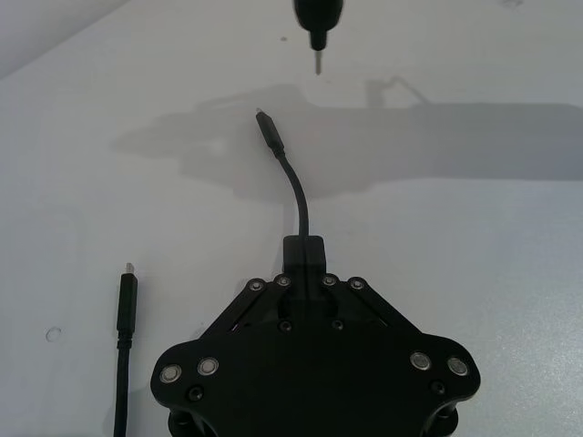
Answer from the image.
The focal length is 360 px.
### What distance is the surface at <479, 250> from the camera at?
181 millimetres

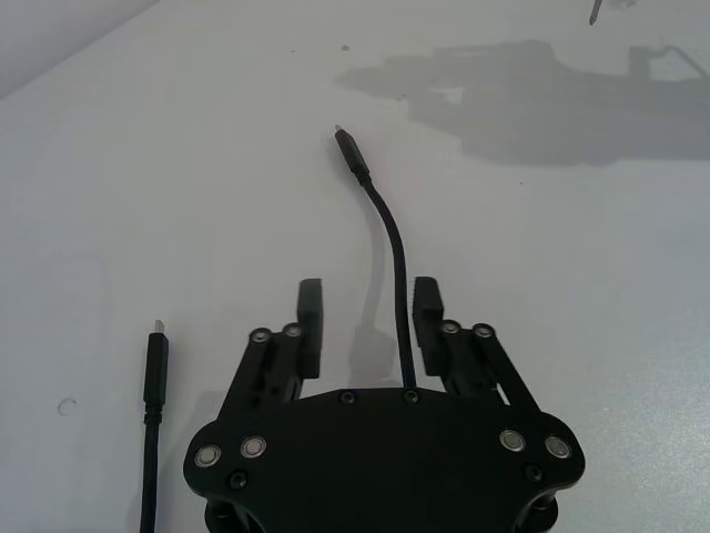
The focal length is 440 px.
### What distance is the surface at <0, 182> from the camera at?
253 millimetres

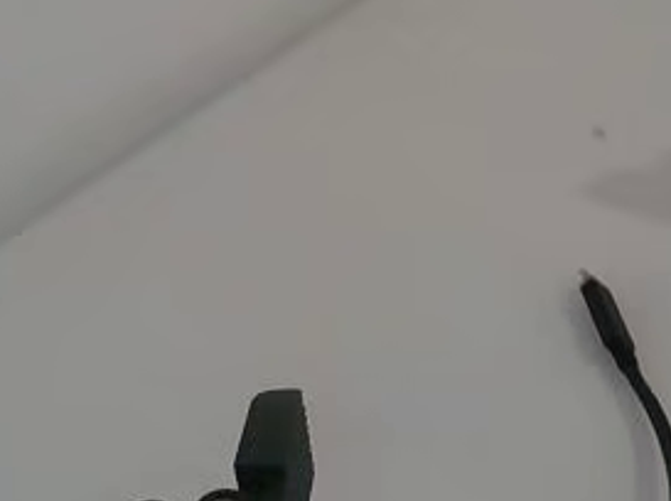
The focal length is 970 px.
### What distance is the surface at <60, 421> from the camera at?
353 millimetres

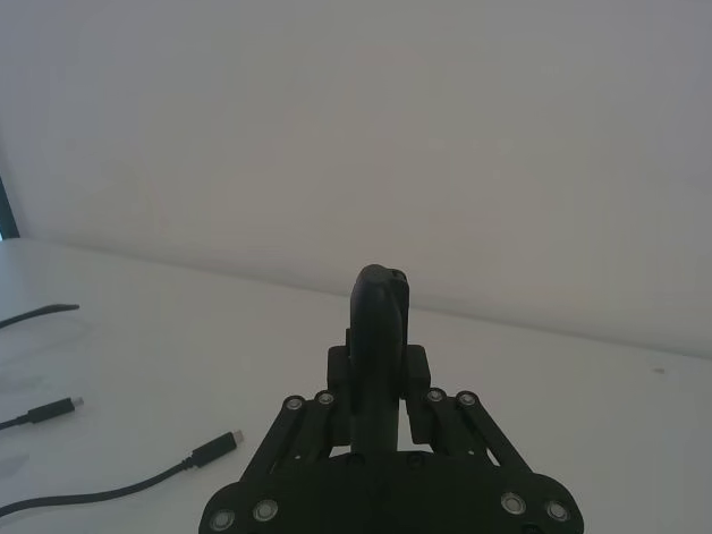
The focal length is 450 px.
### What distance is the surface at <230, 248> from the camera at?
568 millimetres

